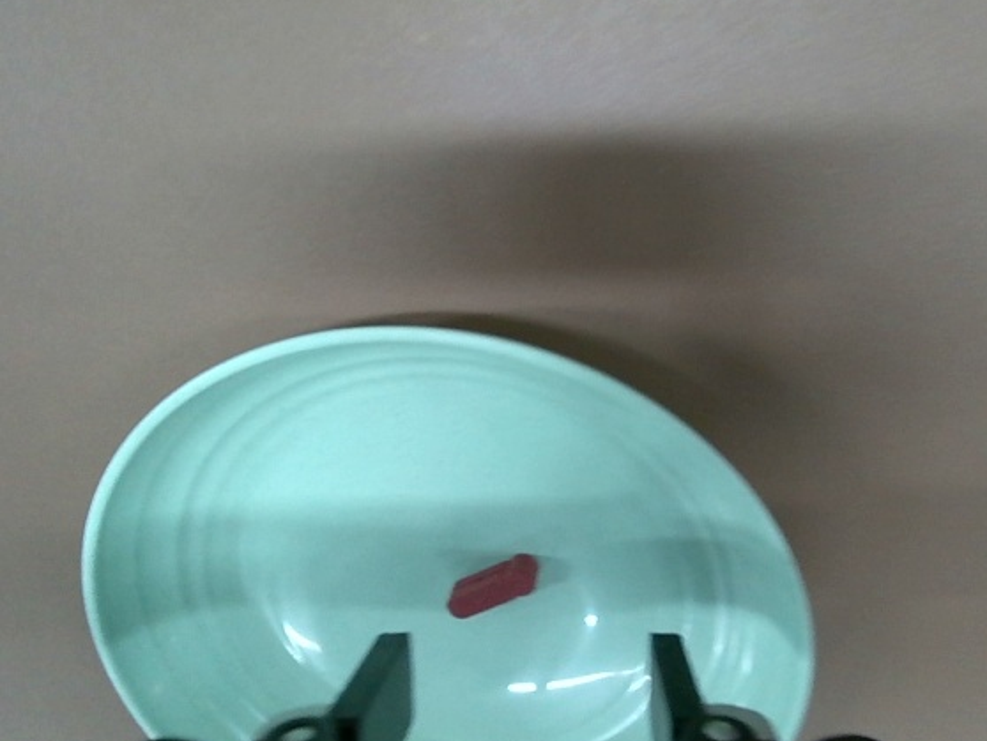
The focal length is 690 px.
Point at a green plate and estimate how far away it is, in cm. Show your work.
Location: (211, 487)
Endpoints: (82, 575), (800, 575)
Apparent size = 800 - 82 = 718 px
Actual size ~ 18.4 cm
Distance from the camera = focal length * actual size / apparent size = 690 * 18.4 / 718 = 17.7 cm
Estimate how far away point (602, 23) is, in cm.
14.3
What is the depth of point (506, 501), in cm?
18.6
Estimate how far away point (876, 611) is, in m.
0.20
